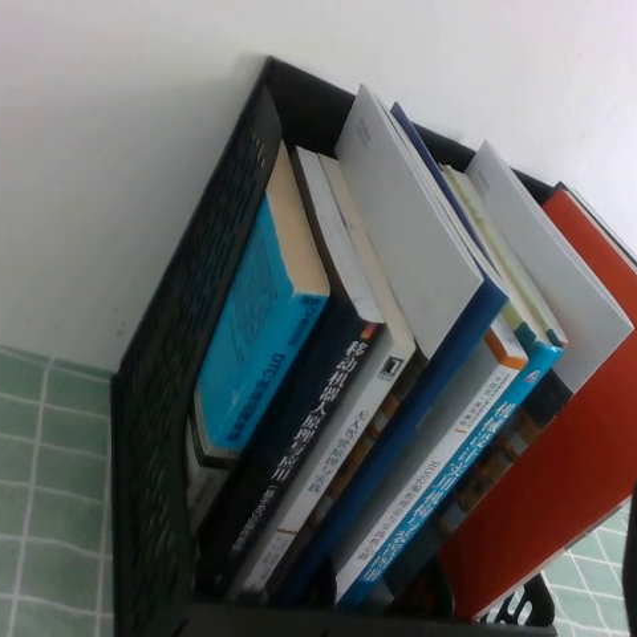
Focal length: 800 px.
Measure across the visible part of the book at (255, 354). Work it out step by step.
Real span ≈ 14.4 cm
Edge pixels: (219, 457), (305, 217)
Span in pixels = √((305 − 219)² + (457 − 217)²) = 255 px
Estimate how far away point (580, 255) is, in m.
0.553
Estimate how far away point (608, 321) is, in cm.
43.0
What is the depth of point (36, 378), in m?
0.618
